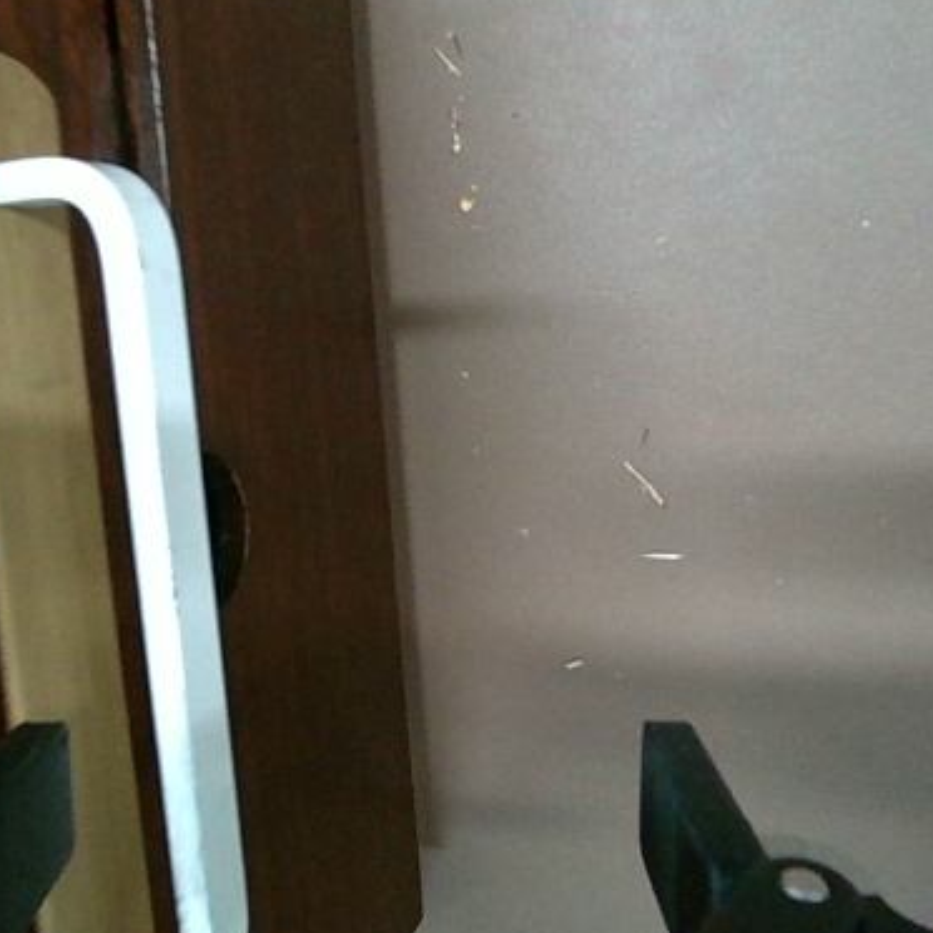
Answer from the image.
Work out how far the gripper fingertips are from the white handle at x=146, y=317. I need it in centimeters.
about 8.2 cm

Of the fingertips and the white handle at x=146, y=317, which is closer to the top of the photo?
the white handle at x=146, y=317

